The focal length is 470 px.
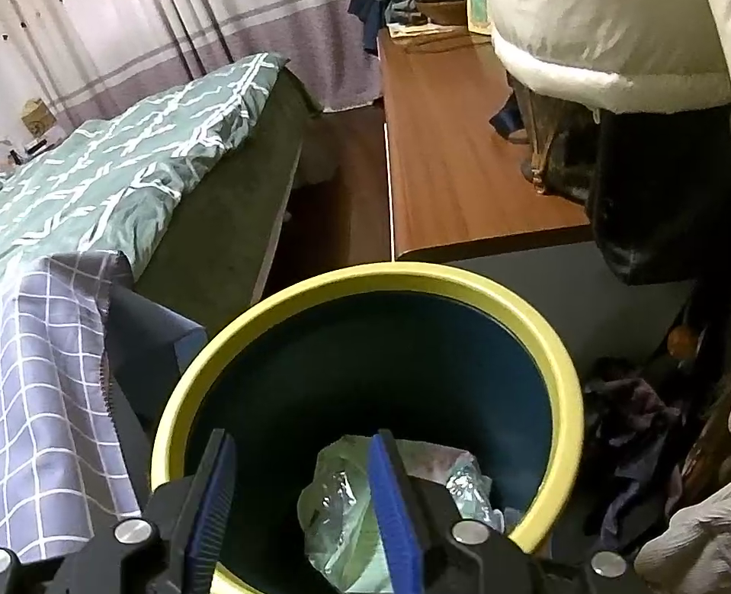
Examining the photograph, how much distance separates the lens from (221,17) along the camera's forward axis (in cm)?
241.2

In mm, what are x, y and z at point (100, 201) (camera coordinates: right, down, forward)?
(-619, -238, 967)

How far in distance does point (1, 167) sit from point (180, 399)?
3.37m

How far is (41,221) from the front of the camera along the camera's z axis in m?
1.09

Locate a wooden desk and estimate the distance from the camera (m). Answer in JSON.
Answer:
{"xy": [457, 166], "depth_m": 0.681}

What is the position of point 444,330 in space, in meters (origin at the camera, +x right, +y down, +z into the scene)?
(0.055, 0.023, 0.320)

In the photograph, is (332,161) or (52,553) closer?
(52,553)

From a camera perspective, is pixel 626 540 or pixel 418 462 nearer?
pixel 418 462

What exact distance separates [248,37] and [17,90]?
6.049ft

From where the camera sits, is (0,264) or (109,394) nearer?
(109,394)

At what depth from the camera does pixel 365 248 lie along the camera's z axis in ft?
5.62

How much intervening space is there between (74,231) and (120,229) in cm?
18.3

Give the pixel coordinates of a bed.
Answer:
(122, 158)

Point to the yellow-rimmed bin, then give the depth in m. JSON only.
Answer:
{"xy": [381, 280], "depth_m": 0.322}

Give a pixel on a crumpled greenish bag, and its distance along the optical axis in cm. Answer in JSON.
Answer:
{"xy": [343, 517], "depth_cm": 32.1}

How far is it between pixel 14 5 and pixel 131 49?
3.529 ft

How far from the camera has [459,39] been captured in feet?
4.36

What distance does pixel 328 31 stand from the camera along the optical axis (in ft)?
8.13

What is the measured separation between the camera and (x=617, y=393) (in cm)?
61.0

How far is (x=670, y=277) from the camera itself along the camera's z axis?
0.999ft

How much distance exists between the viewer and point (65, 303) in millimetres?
315
